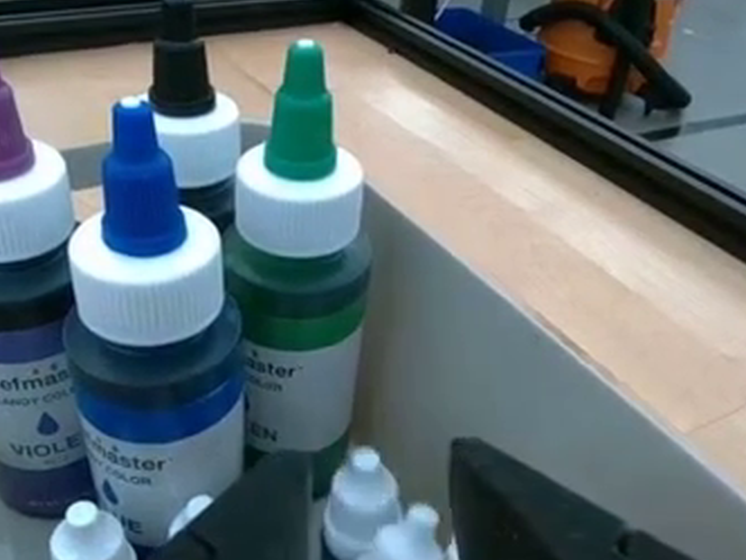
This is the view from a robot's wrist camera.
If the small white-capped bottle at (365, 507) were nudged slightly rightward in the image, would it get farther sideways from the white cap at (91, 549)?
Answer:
yes
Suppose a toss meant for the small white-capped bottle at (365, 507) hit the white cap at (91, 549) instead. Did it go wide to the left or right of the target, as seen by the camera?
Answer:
left
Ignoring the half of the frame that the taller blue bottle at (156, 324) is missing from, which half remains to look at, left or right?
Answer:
left
